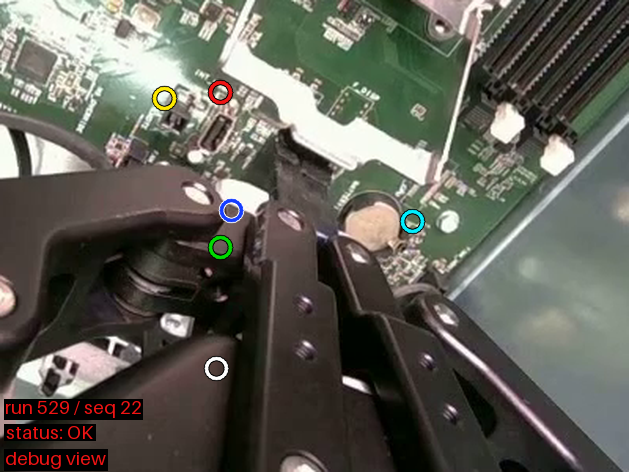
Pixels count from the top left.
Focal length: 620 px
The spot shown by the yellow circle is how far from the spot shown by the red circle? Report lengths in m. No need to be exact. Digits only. 0.02
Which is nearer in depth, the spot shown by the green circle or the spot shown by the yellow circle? spot shown by the green circle
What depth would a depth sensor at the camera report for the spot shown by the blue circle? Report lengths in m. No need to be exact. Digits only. 0.13
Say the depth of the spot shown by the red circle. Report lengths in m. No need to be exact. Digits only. 0.19
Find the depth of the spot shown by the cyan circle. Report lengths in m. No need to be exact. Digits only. 0.23
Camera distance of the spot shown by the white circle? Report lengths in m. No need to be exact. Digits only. 0.08
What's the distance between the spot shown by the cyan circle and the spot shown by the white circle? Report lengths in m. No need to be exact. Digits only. 0.15
